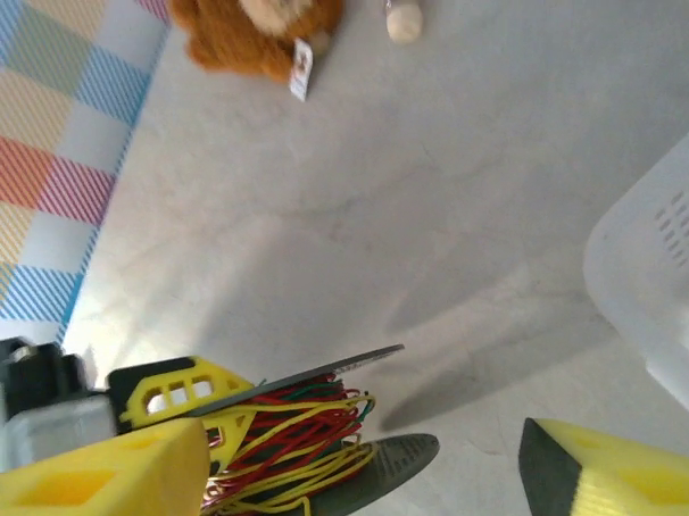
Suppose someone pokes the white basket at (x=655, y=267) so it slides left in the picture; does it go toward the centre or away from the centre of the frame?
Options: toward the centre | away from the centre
toward the centre
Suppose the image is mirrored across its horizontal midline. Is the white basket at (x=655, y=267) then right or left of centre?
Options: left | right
right
